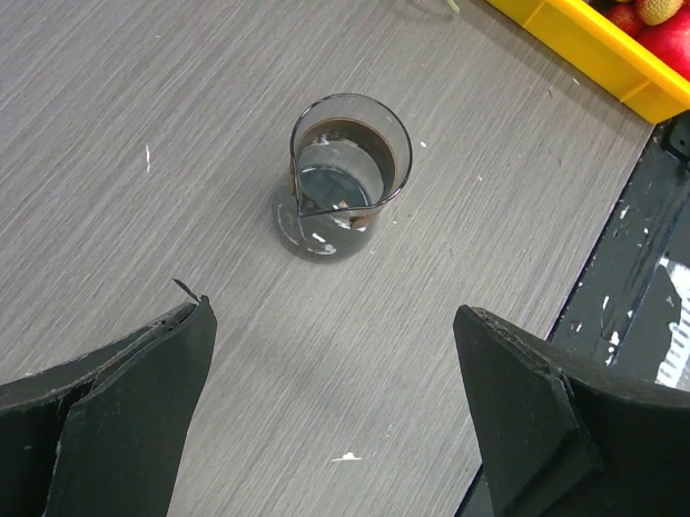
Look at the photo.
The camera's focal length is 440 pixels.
Taking depth into account, the point at (x=519, y=460) and the point at (x=116, y=96) are 39 centimetres apart.
Seen from the camera, the point at (x=643, y=298) lies at a depth of 41 centimetres.
Looking through the camera, the point at (x=116, y=96) is about 36 centimetres away.
Along the camera's viewing axis, the point at (x=39, y=176) is 34 centimetres out.
The point at (x=540, y=478) appears at a camera distance of 9 centimetres.
Measured in 3D, the distance from the point at (x=643, y=298) to the point at (x=489, y=45) is 29 centimetres.
Between the point at (x=605, y=435) and the point at (x=519, y=460), the one closer to the camera is the point at (x=605, y=435).
The scene depth at the point at (x=489, y=45) is 43 centimetres.
